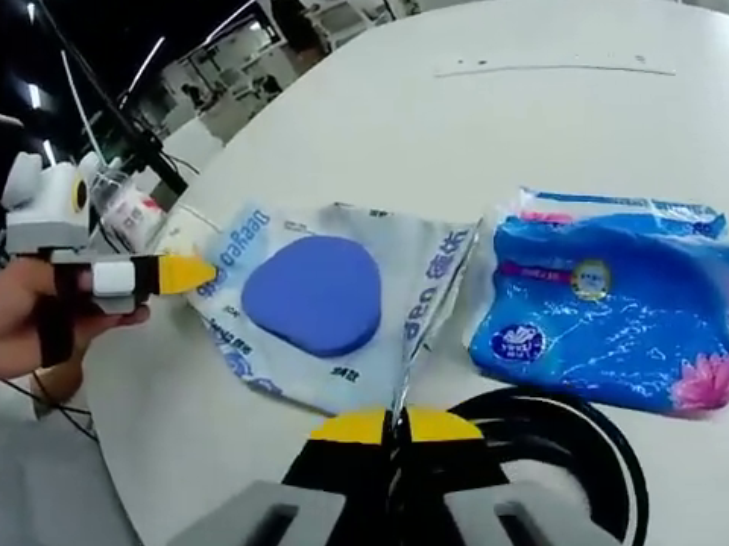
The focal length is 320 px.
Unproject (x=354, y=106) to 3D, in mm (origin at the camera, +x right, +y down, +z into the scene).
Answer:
(-15, -213, 373)

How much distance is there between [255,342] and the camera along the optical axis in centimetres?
19.3

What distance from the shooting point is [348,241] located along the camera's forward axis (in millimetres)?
197

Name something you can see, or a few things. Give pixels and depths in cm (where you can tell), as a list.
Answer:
- white table (615,106): 17.4 cm
- black cable coil (606,467)

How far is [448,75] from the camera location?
0.322 m

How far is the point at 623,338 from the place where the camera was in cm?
9.6

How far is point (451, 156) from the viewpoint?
0.222 m

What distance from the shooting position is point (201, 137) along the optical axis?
171.2 cm

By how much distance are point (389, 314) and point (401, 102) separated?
26.8 cm

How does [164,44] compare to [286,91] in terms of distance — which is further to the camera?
[164,44]

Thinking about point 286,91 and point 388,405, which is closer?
point 388,405

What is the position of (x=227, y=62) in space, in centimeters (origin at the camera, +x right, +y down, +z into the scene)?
(-223.9, -328.2, 393.4)

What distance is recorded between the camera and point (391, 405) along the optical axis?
13.3 cm

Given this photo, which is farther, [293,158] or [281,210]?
[293,158]

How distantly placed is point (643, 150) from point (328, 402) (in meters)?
0.250

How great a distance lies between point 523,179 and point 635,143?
9.6 centimetres

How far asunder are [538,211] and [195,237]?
0.259 meters

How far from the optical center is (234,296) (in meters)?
0.227
